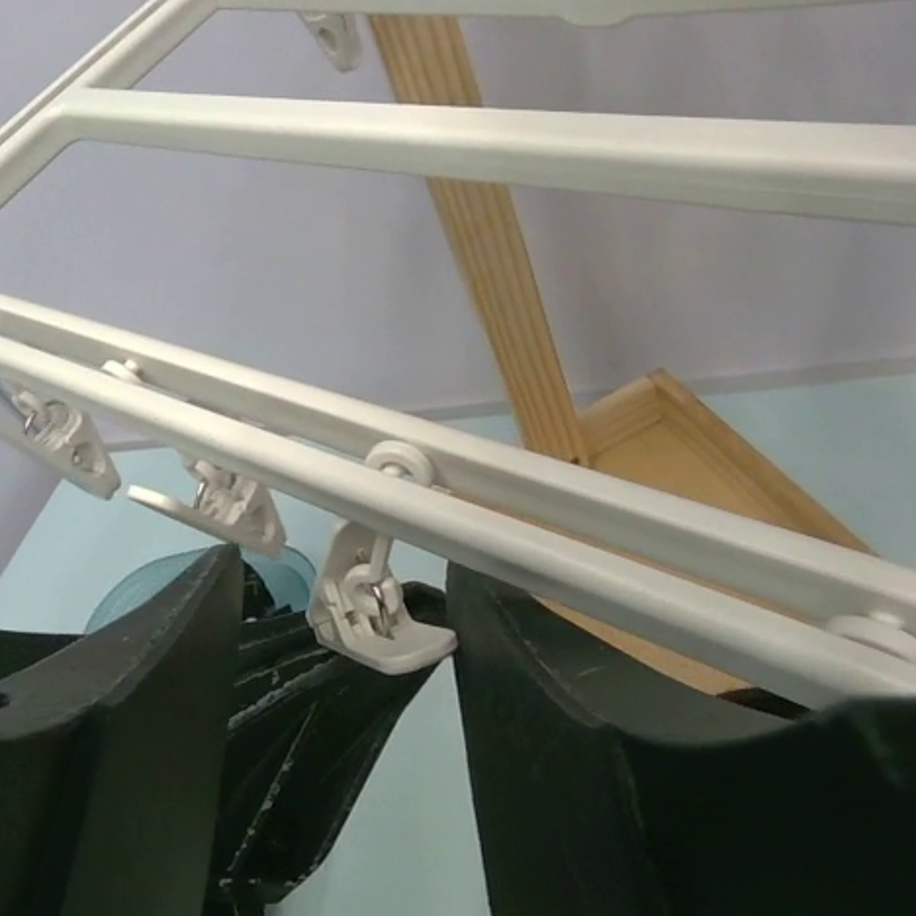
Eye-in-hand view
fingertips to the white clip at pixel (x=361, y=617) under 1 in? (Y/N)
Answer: Y
